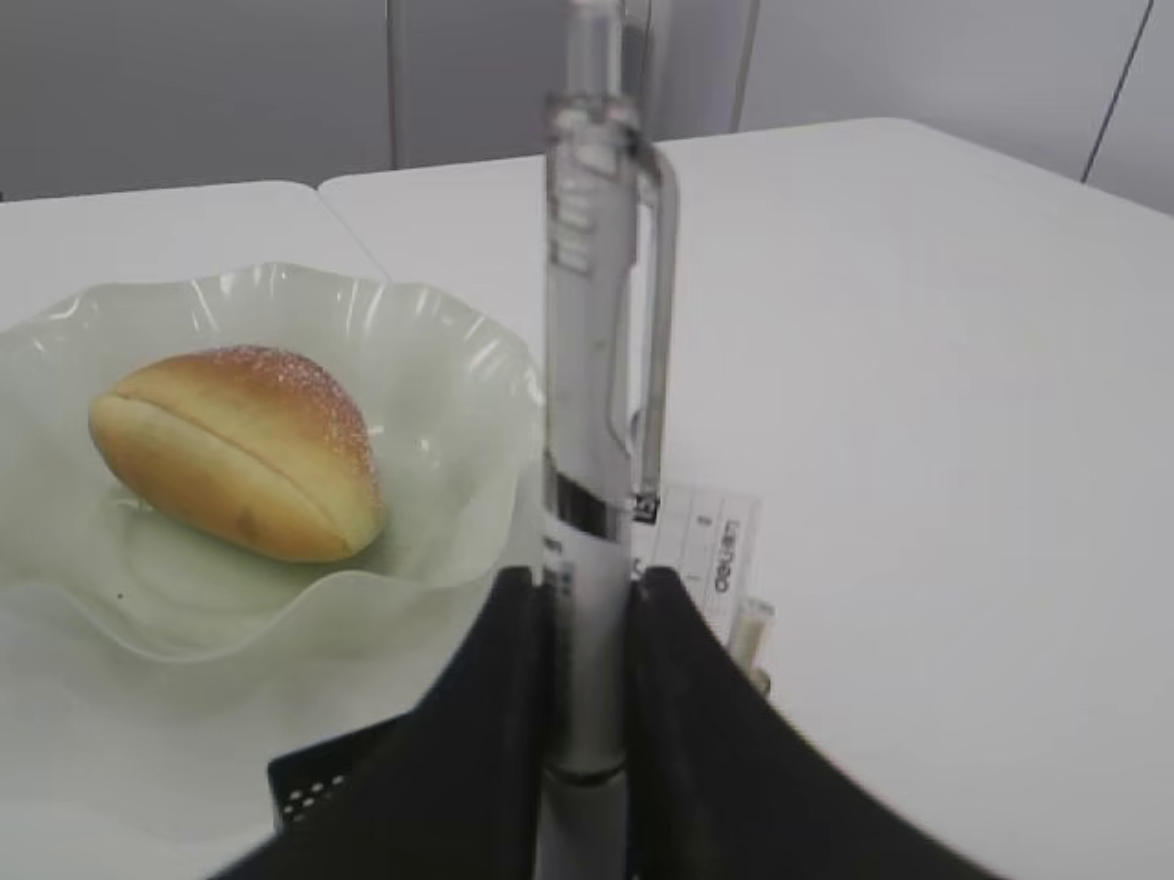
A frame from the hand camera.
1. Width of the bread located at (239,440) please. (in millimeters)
Maybe 94 mm.
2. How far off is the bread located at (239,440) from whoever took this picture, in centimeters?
I'd say 29.1 cm.
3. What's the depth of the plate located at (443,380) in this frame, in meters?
The plate located at (443,380) sits about 0.378 m away.
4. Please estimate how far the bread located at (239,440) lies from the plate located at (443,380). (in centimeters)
roughly 10.3 cm
